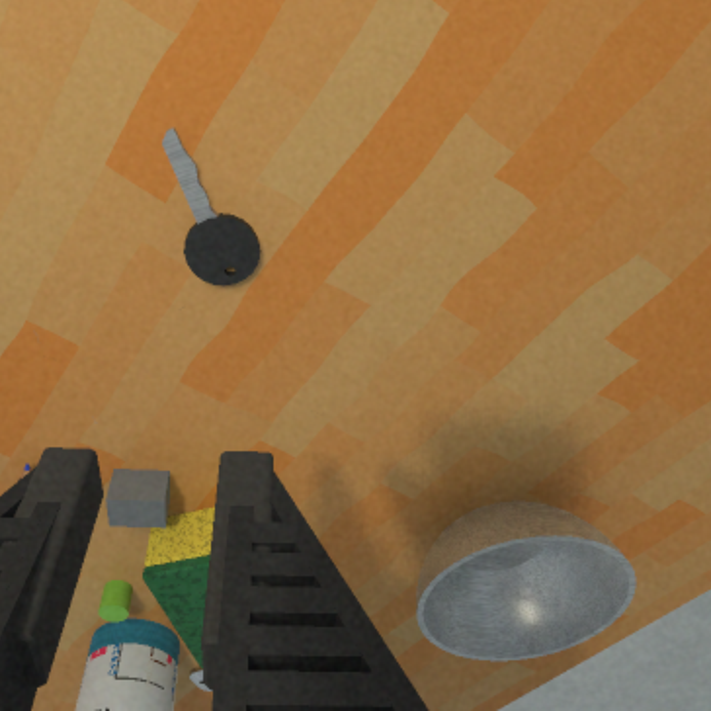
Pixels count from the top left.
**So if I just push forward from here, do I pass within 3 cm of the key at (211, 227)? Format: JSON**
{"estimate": true}

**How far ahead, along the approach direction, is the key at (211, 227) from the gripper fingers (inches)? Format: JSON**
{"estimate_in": 5.4}

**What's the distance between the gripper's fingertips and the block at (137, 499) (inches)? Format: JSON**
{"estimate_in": 7.6}

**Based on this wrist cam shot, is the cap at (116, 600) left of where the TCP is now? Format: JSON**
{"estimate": true}

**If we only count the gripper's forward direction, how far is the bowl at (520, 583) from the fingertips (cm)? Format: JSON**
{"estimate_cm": 13.9}

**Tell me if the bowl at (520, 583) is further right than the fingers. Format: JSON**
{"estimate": true}

